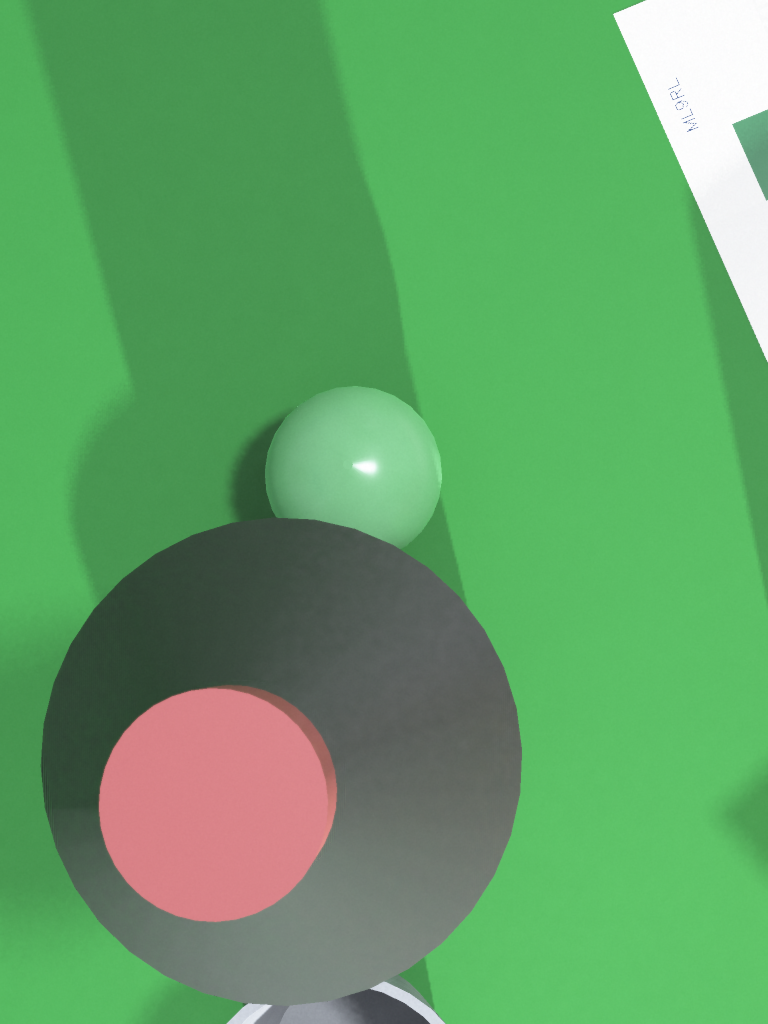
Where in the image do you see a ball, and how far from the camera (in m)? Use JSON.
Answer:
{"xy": [356, 464], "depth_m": 0.455}

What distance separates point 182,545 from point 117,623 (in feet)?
0.068

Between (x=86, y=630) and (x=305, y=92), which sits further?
(x=305, y=92)

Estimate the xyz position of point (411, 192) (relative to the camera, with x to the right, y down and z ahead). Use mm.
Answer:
(9, -110, 520)

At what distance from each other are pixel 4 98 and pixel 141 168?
0.181 ft

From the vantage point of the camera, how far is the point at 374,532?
0.463 metres

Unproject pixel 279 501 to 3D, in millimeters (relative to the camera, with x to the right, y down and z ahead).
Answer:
(-33, -3, 469)

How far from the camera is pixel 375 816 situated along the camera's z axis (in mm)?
229

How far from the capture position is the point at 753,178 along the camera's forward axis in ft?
1.690

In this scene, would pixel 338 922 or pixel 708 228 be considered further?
pixel 708 228

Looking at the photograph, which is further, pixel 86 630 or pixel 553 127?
pixel 553 127

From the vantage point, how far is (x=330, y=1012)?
1.619ft

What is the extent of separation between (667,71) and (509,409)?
13.0 centimetres

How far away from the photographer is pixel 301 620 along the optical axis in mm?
242

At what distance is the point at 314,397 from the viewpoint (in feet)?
1.561

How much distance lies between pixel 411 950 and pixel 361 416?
224mm

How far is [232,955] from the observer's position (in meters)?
0.246

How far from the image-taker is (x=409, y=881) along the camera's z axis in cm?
24.6
